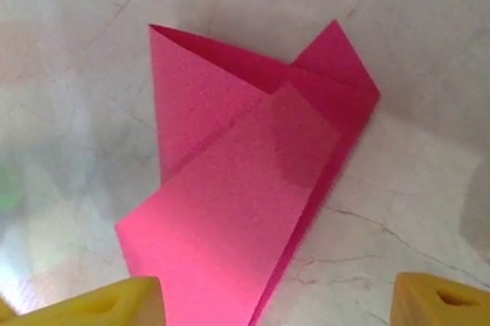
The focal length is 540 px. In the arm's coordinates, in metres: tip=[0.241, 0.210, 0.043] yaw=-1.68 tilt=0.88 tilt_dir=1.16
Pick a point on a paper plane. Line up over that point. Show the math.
Paper plane: pixel (247, 169)
Spot straight below the gripper: (396, 241)
Gap right in the image ~ -0.040 m
Gap up in the image ~ 0.008 m
Image right, in the arm's axes = (cos(yaw), sin(yaw)) = (cos(-1.68), sin(-1.68)) = (-0.109, -0.994)
Image up, in the arm's axes = (-sin(yaw), cos(yaw)) = (0.994, -0.109)
Move = gap right * image right + gap up * image up = -0.040 * (-0.109, -0.994) + 0.008 * (0.994, -0.109) = (0.012, 0.039) m
New position = tip + move = (0.241, 0.210) + (0.012, 0.039) = (0.253, 0.249) m
Length of the move = sqrt(0.012**2 + 0.039**2) = 0.041 m
Lined up before moving (within 0.02 m)? 0.041 >= 0.02, so no
